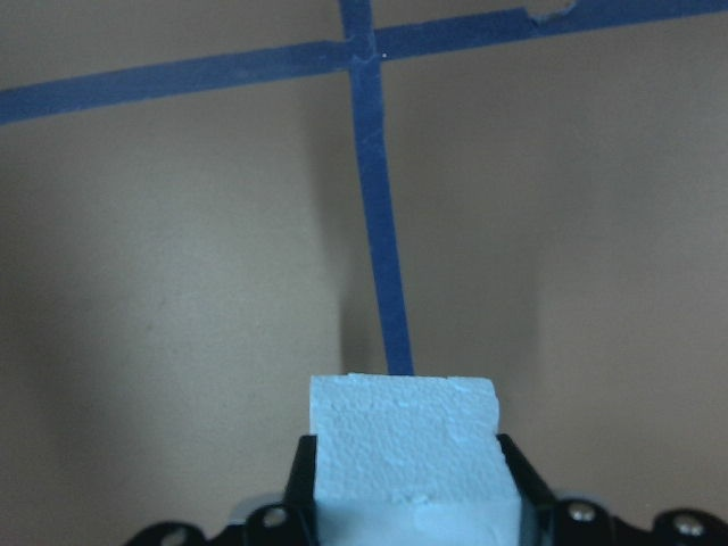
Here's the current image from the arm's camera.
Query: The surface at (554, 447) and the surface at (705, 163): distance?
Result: About 126 mm
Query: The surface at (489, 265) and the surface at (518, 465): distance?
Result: About 82 mm
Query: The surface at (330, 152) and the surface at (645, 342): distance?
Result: About 145 mm
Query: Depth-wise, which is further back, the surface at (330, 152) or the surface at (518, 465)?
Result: The surface at (330, 152)
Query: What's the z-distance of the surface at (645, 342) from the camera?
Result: About 211 mm
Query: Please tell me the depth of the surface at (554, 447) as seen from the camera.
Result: About 225 mm
